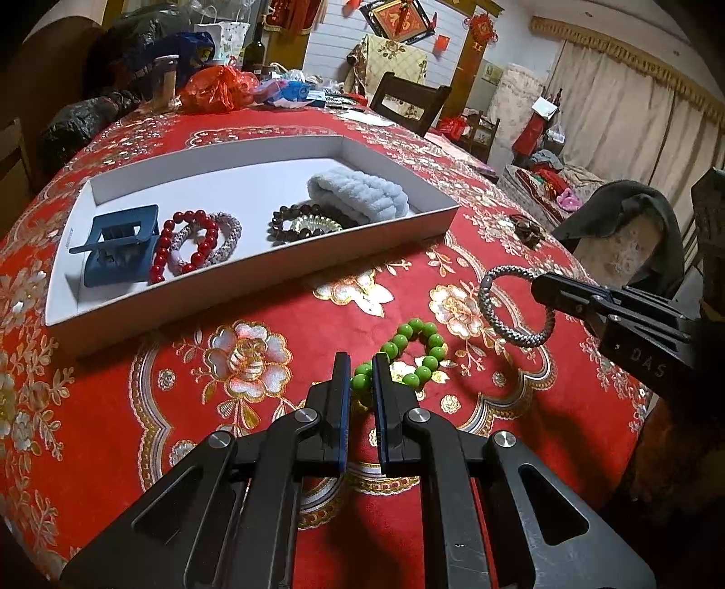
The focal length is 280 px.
the shallow white cardboard tray near <254, 267> range from camera: 14.7 cm
Distance (point <540, 166>, point <257, 150>): 320.3 cm
